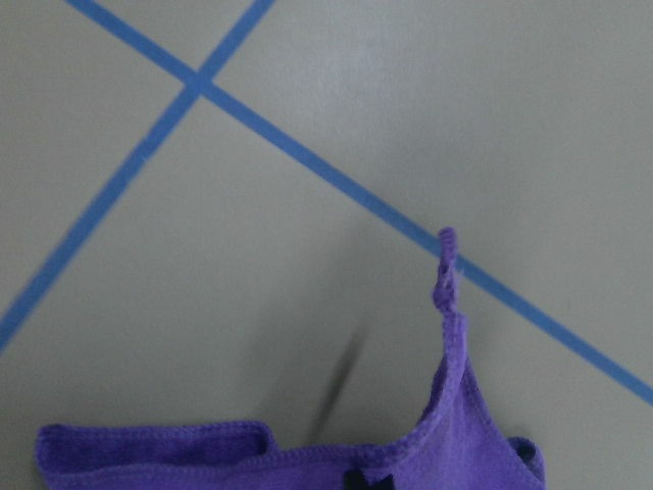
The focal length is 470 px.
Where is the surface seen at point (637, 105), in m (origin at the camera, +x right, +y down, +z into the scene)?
(0.224, -0.100, 0.340)

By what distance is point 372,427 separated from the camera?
0.849 ft

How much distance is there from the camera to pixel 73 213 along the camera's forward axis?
0.795 ft

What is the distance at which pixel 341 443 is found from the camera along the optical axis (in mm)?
253

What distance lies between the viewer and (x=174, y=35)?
27.0 cm

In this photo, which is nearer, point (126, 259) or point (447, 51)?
point (126, 259)

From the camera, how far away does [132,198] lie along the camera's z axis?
250 mm

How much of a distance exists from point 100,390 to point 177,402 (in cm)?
3.7

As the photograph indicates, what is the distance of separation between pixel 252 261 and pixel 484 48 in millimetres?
212

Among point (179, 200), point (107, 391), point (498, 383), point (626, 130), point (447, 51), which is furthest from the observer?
point (626, 130)

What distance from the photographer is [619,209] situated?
32.1 cm

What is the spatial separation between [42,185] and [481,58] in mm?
276

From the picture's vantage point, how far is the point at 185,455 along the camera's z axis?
0.23 m

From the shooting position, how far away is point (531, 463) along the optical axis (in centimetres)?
27.0

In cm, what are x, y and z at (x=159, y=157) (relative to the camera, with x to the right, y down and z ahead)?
(-9.1, -4.7, 25.7)

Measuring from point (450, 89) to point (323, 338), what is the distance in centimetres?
17.9

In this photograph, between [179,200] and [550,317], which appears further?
[550,317]

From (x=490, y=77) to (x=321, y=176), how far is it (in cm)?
13.8

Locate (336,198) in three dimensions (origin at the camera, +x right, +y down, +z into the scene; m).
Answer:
(0.005, -0.026, 0.276)

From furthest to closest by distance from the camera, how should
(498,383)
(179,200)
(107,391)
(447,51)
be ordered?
1. (447,51)
2. (498,383)
3. (179,200)
4. (107,391)

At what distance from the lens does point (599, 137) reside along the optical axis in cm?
32.7

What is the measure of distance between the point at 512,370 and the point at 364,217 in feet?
0.42
